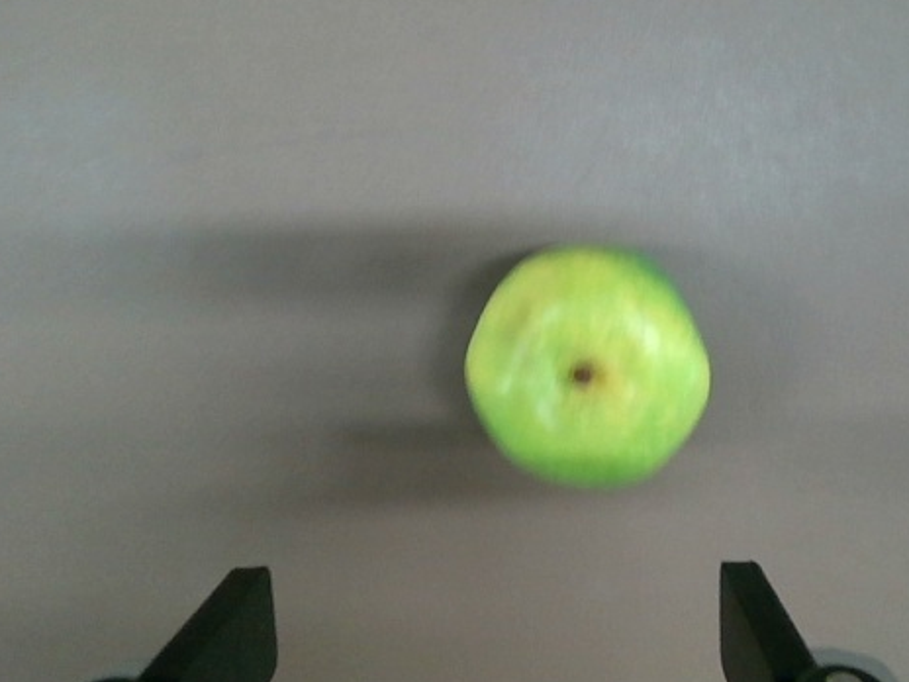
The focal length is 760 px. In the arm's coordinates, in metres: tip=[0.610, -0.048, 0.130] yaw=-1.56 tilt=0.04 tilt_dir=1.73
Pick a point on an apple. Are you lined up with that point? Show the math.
Apple: pixel (588, 357)
Spot straight below the gripper: (520, 460)
Offset right in the picture ≈ 0.022 m
Offset up in the picture ≈ 0.034 m
Picture right, in the arm's axes = (cos(yaw), sin(yaw)) = (cos(-1.56), sin(-1.56)) = (0.011, -1.000)
Picture up, in the arm's axes = (-sin(yaw), cos(yaw)) = (1.000, 0.011)
Move = offset right × picture right + offset up × picture up = 0.022 × (0.011, -1.000) + 0.034 × (1.000, 0.011) = (0.034, -0.022) m
New position = tip + move = (0.610, -0.048) + (0.034, -0.022) = (0.644, -0.070) m
Length of the move = √(0.034² + (-0.022)²) = 0.040 m
Lined up (within 0.02 m)? 0.040 ≥ 0.02, so no
